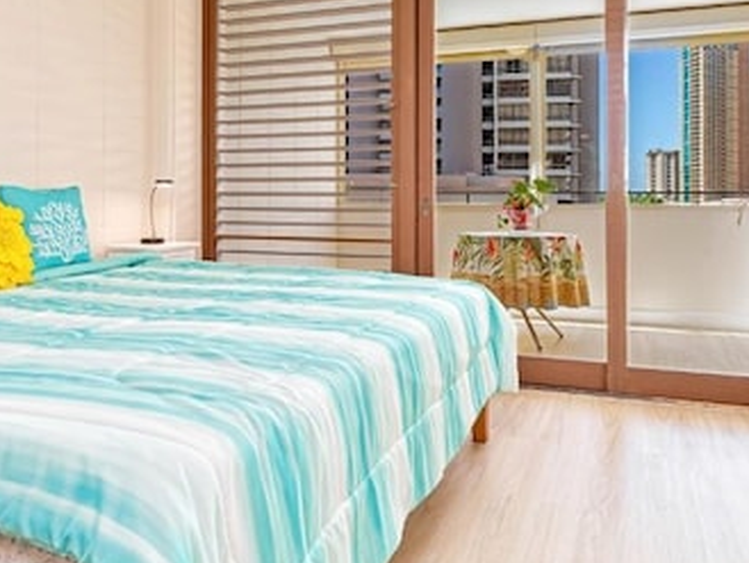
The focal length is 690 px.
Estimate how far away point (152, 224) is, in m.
3.96
